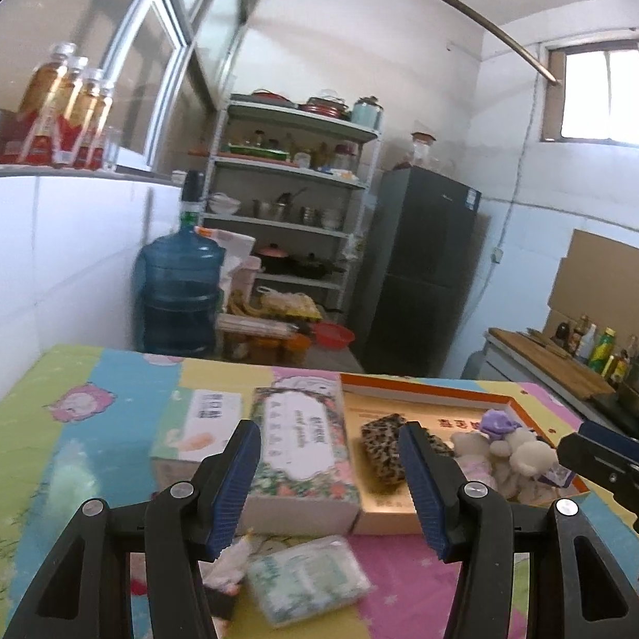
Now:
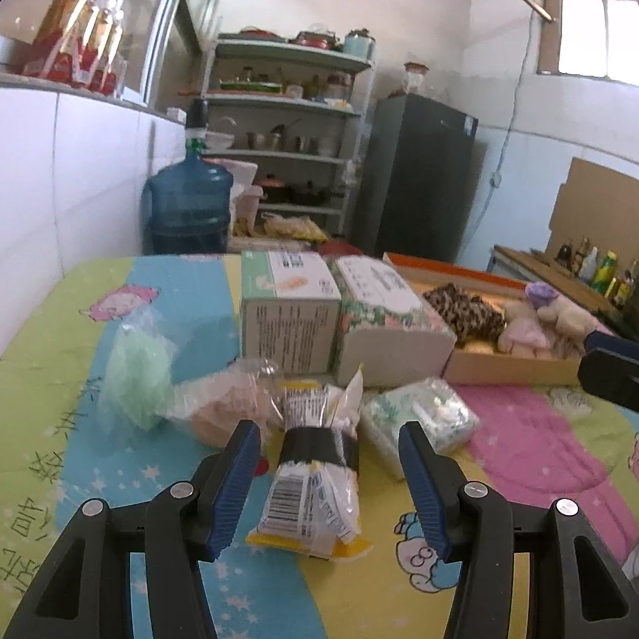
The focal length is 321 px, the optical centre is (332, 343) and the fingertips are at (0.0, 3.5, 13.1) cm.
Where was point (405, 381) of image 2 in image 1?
[311, 535]
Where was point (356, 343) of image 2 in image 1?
[251, 506]
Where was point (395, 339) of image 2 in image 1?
[290, 506]
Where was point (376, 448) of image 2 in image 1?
[254, 602]
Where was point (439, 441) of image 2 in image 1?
[312, 607]
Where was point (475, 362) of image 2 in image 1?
[389, 520]
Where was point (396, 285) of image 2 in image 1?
[313, 438]
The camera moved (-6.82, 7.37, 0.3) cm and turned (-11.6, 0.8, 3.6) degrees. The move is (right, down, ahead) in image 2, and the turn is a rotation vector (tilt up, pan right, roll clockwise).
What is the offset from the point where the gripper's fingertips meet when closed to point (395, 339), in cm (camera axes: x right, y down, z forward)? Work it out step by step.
In image 1: (290, 506)
Lens distortion: large, but it mostly cancels out here
Corrected for the turn = (290, 506) rotated by (11.6, -0.8, -3.6) degrees = (296, 433)
Parallax in x = 296 − 395 = -99 px
Pixels from centre = 296 − 332 = -36 px
Depth = (focal length × move right − pixels from centre × move ahead) / parallax = (321 × (-6.82) − (-36) × 0.3) / (-99) = (-2189.22 − (-10.8)) / (-99) = -2178.42 / (-99) = 22.0 cm
Right of the camera = (x − centre x) × depth / focal length = (395 − 332) × 22.0 / 321 = 4.3 cm
Down from the camera = (y − centre y) × depth / focal length = (339 − 343) × 22.0 / 321 = -0.3 cm
Offset = (right, down, depth) − fingertips = (4.3, -0.3, 22.0) − (0.0, 3.5, 13.1) = (4.3, -3.8, 8.9) cm
Between the fingers? no
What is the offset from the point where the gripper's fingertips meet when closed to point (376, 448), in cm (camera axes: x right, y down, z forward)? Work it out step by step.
In image 1: (254, 602)
Lens distortion: too large to triangulate
Depth ≈ 18.1 cm
Right of the camera ≈ 2.6 cm
Down from the camera ≈ 6.2 cm
Offset = (right, down, depth) − fingertips = (2.6, 6.2, 18.1) − (0.0, 3.5, 13.1) = (2.6, 2.7, 5.0) cm
Between the fingers? no
